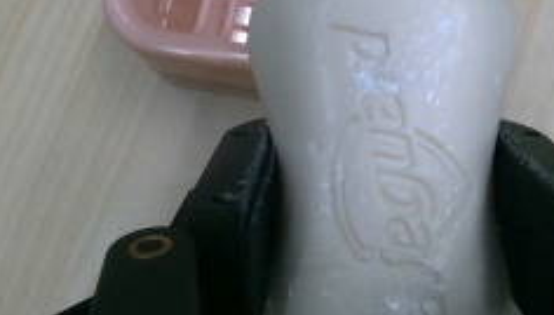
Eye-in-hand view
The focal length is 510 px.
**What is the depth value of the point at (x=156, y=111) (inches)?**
7.0 in

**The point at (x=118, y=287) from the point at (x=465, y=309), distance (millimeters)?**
45 mm

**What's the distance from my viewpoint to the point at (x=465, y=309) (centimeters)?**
6.9 cm

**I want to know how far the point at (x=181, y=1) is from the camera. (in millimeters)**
165 mm

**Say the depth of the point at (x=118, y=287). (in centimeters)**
6.2 cm

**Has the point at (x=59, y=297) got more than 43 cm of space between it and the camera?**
no

